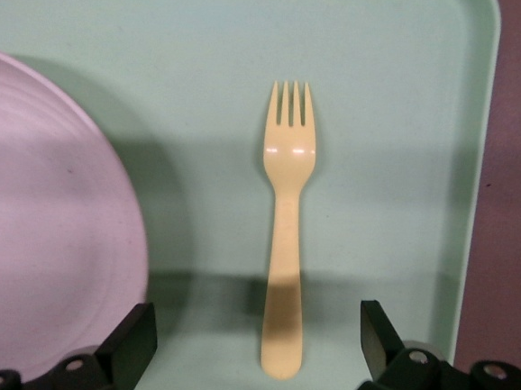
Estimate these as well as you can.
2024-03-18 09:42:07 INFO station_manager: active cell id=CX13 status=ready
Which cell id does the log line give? CX13
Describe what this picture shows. A pale yellow fork lies on a light green tray beside a pinkish-purple plate, with two black gripper fingers at the bottom edge.
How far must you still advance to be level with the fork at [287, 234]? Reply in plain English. I'd say 0.021 metres.
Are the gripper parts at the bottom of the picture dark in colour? Yes, the gripper parts are black.
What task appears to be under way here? The gripper seems to be getting ready to pick up the fork.
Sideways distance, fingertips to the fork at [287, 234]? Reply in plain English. Should be 0.014 metres right.
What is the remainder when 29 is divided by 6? The remainder is 5.
